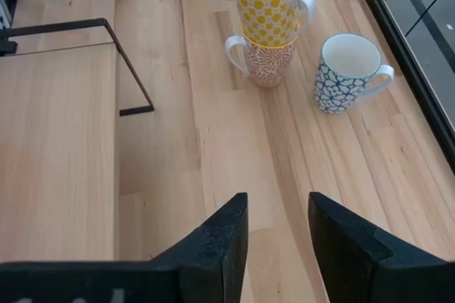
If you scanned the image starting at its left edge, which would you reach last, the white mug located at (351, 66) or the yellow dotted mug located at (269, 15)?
the white mug
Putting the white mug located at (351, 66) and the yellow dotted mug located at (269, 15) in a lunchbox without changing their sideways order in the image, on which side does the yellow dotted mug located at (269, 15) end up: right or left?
left
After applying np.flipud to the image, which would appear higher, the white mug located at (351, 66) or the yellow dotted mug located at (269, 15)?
the white mug
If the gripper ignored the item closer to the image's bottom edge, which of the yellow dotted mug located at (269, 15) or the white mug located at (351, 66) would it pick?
the yellow dotted mug
